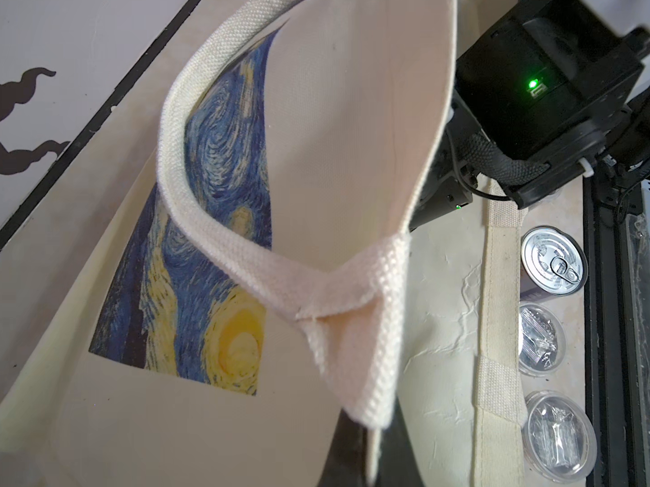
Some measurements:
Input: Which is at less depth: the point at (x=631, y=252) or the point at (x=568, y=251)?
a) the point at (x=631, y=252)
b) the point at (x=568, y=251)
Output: b
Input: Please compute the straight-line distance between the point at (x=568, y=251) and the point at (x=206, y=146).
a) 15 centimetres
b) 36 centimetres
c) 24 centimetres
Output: b
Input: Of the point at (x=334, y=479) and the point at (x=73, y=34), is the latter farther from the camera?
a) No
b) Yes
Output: b
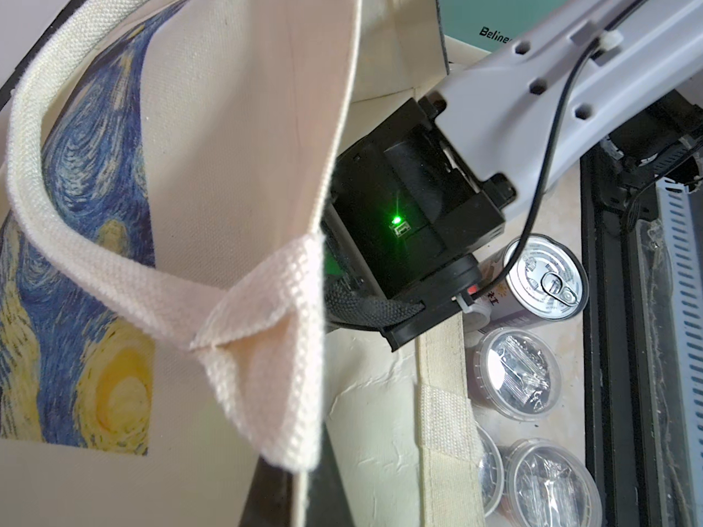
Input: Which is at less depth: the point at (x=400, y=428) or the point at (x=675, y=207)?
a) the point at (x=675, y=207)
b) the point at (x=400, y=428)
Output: b
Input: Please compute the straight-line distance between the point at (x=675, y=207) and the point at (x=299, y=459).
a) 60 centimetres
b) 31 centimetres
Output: a
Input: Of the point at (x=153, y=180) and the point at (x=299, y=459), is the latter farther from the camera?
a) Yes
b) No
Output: b
